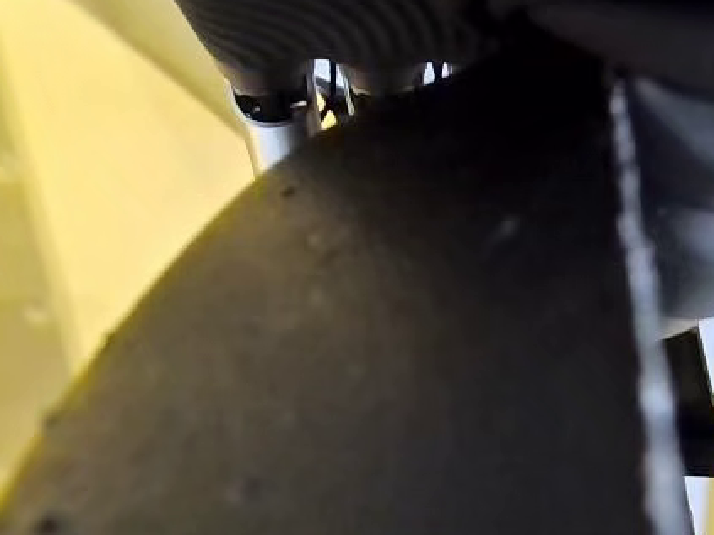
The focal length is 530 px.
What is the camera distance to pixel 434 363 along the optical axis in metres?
0.051

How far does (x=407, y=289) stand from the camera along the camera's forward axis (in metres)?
0.056

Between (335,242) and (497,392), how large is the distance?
2.7 centimetres

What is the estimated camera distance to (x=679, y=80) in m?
0.056

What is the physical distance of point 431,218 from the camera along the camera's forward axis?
0.061 metres

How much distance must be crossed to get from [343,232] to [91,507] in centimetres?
3.9

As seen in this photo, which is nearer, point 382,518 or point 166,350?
point 382,518

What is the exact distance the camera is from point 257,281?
2.56 inches

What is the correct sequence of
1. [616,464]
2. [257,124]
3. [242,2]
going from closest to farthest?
[616,464]
[242,2]
[257,124]

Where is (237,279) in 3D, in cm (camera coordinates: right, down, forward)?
(-1.4, 0.2, 6.7)

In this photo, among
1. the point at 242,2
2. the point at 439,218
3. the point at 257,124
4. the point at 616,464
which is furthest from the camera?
the point at 257,124

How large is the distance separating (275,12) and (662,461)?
0.076m

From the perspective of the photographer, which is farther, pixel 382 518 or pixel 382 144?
pixel 382 144

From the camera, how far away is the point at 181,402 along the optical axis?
5.9 cm

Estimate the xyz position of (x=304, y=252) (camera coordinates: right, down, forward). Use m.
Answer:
(-0.006, -0.002, 0.065)

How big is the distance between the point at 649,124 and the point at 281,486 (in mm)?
57

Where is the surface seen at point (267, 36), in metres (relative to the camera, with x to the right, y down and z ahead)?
(-0.013, -0.035, 0.088)

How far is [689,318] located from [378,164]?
0.051 m

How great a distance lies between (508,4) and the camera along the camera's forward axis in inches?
2.51

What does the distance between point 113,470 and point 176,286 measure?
0.023 m

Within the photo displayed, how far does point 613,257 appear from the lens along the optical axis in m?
0.050

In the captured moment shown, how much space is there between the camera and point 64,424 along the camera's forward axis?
0.063m

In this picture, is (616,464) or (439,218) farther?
(439,218)
